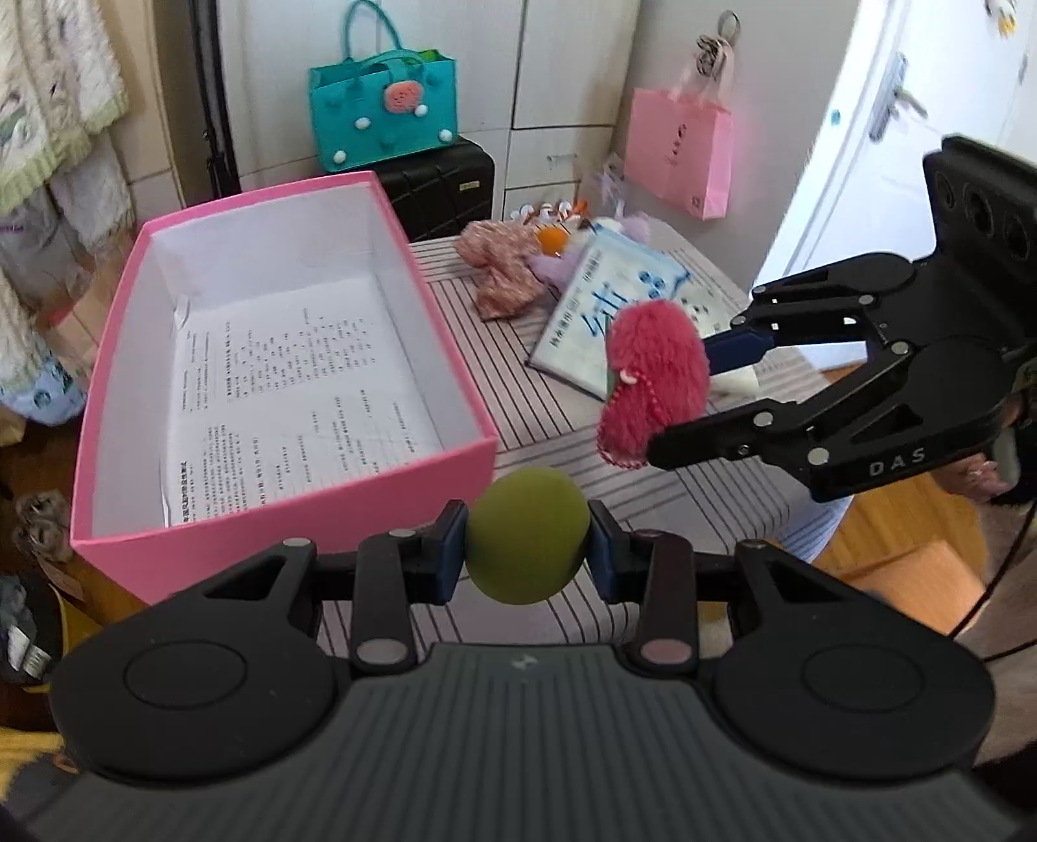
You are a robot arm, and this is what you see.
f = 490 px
From the image, the width of the green ball near 531,521 is estimated at 3.3 centimetres.
The camera is separated from the green ball near 531,521 by 12.6 centimetres.
From where the picture was taken, the pink box near 203,396 is about 31.5 centimetres away.
Between the pink box near 203,396 and the green ball near 531,521, the distance is 31.4 centimetres.
